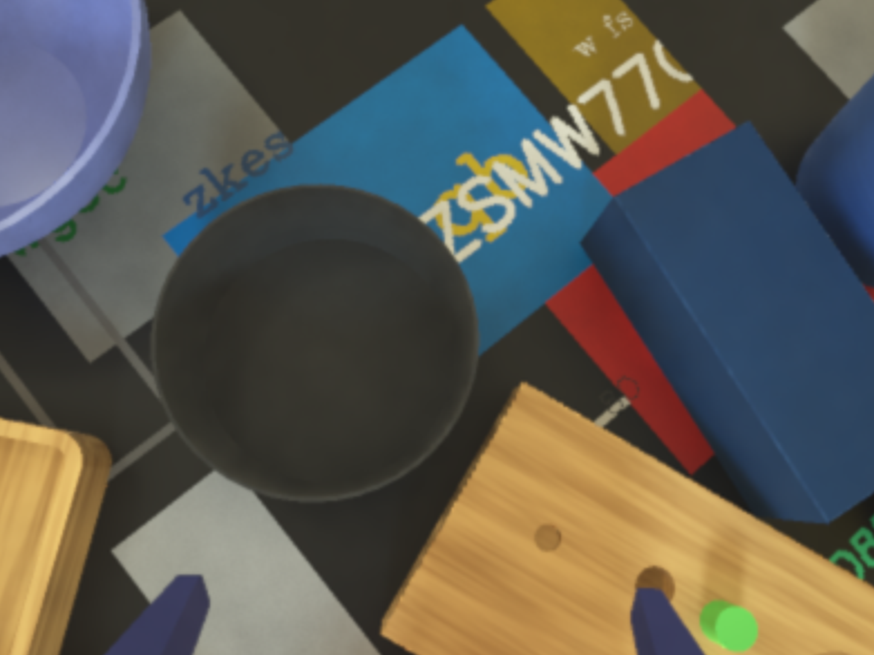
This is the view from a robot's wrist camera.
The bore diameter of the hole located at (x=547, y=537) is 9mm.
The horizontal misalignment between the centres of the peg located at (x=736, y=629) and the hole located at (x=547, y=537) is 63mm.
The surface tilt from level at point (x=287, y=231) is 77 deg.
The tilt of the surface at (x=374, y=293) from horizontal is 0 deg.
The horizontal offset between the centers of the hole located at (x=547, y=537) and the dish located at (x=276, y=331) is 98mm.
